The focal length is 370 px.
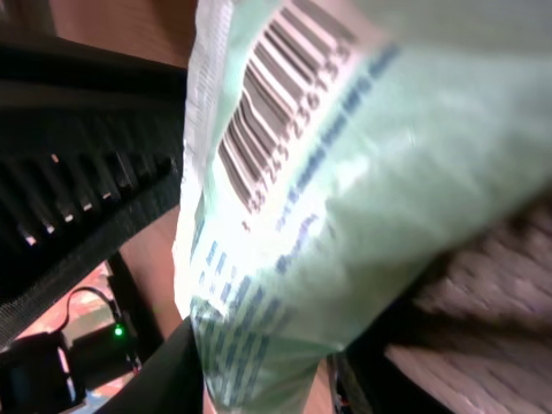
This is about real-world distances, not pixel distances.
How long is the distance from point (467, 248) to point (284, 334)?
0.115 ft

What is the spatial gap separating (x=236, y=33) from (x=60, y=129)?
0.038 metres

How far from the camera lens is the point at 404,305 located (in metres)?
0.072

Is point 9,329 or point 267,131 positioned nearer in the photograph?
point 267,131

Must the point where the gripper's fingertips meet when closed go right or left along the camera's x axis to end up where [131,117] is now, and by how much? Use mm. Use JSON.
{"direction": "left", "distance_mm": 26}

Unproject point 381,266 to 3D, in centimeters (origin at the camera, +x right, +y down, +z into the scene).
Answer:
(1.7, 1.0, 6.1)

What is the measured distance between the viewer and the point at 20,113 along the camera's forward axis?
0.210 ft

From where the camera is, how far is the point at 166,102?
86 millimetres

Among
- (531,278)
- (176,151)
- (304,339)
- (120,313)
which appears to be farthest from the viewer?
(120,313)

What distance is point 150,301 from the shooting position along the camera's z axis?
0.398 m

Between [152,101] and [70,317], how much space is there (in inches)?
18.54

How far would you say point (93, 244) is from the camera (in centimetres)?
8.6

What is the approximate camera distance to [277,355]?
73mm

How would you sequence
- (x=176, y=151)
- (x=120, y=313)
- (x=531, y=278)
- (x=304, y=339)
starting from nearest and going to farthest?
(x=531, y=278)
(x=304, y=339)
(x=176, y=151)
(x=120, y=313)

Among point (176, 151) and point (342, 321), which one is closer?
point (342, 321)

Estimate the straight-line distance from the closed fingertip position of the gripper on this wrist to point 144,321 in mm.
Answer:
386

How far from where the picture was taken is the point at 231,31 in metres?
0.070

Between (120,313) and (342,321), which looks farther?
(120,313)

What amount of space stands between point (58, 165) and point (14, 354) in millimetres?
414

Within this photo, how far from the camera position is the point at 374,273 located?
0.062 m

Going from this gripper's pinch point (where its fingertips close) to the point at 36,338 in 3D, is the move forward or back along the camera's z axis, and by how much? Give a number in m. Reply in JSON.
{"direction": "forward", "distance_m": 0.300}

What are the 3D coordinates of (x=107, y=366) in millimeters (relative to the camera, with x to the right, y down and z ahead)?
(-191, 180, 412)

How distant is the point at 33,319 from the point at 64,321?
43.7cm

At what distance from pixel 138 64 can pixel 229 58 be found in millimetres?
28

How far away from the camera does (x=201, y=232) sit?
0.075 meters

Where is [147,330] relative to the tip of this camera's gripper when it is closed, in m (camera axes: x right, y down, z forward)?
(-0.144, 0.109, 0.331)

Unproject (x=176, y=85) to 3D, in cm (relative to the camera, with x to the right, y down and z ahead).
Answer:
(-2.4, -3.0, 9.0)
